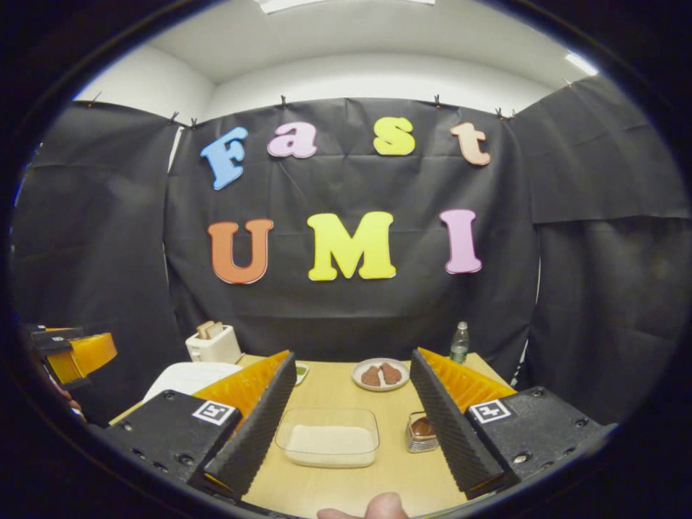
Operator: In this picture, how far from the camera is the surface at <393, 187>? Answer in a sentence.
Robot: It's 98.3 cm away.
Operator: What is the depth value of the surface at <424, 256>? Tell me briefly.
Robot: Estimated at 94.1 cm.
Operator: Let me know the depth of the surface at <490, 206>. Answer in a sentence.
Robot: That's 91.8 cm.
